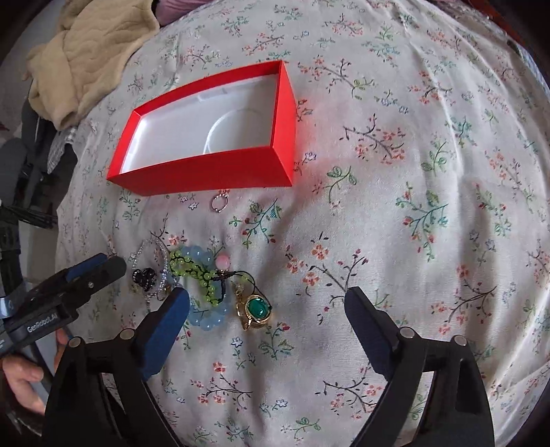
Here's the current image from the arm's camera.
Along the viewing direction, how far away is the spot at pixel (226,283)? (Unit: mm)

167 mm

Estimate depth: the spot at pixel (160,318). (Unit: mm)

76 mm

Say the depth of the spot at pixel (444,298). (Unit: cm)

10.9 cm

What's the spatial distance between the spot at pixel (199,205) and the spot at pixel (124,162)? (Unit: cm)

10.7 cm

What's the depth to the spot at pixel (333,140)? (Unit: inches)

6.2 in

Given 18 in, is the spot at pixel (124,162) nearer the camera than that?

yes

